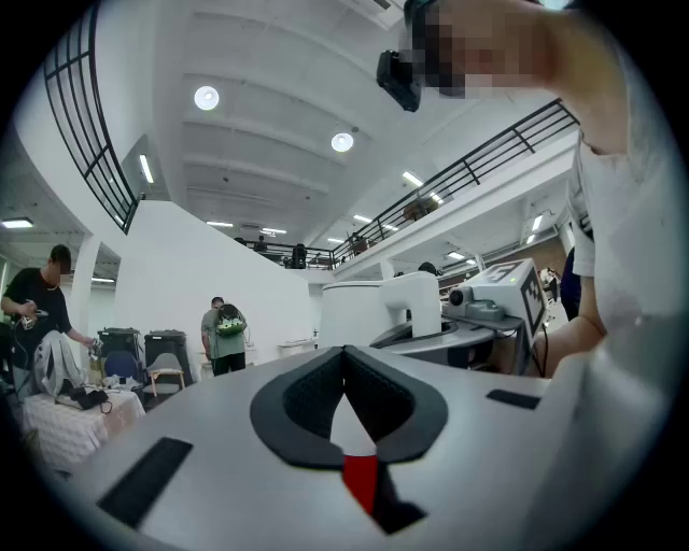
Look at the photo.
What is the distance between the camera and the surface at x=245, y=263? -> It's about 277 centimetres away.
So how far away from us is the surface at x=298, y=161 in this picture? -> About 375 centimetres from the camera.
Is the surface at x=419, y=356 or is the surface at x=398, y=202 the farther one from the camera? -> The more distant is the surface at x=398, y=202.
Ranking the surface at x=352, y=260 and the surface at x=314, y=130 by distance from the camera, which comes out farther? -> The surface at x=352, y=260 lies farther out.
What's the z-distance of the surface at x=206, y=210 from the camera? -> 440 centimetres, roughly.
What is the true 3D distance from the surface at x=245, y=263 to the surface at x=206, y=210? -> ~389 centimetres
